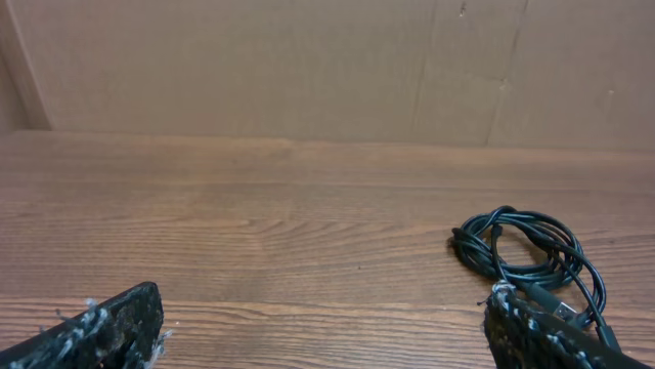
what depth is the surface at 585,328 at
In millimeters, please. approximately 283 mm
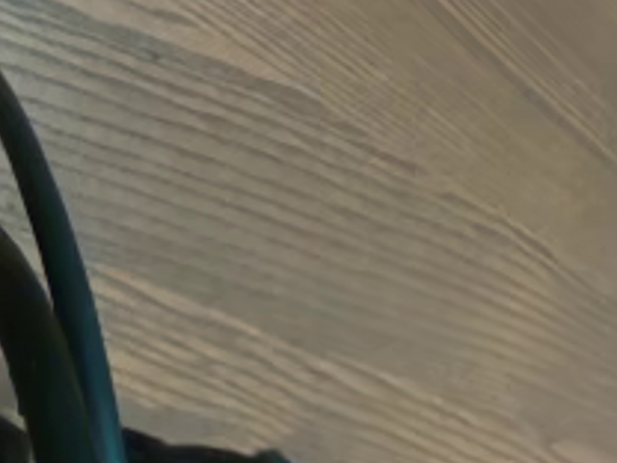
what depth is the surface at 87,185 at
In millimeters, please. approximately 412 mm
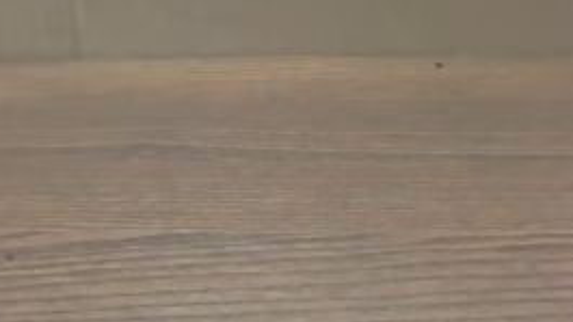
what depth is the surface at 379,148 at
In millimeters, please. approximately 495 mm
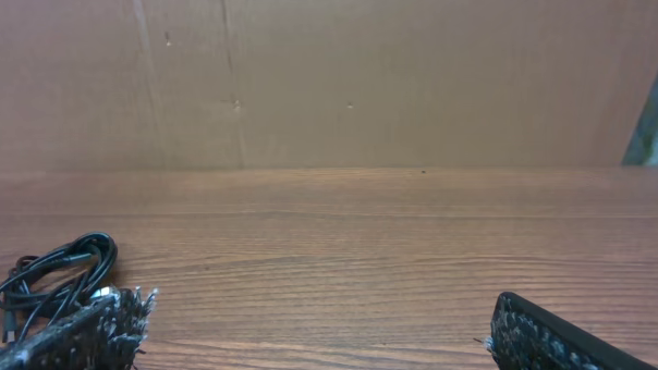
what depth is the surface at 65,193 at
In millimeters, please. approximately 577 mm
